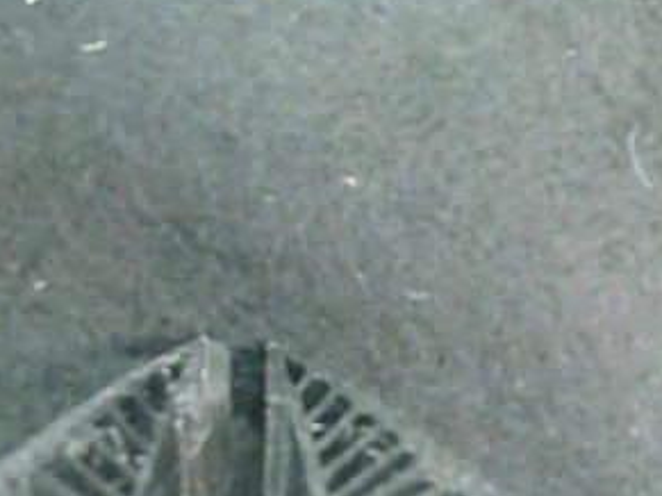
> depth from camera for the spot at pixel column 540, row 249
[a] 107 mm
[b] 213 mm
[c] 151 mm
c
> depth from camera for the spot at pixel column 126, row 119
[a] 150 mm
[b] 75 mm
a
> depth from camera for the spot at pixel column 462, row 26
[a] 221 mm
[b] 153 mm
b
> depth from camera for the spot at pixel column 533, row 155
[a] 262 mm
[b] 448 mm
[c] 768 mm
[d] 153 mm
d
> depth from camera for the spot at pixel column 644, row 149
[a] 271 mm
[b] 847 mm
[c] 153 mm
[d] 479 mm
c
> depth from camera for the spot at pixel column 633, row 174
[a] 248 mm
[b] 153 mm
b
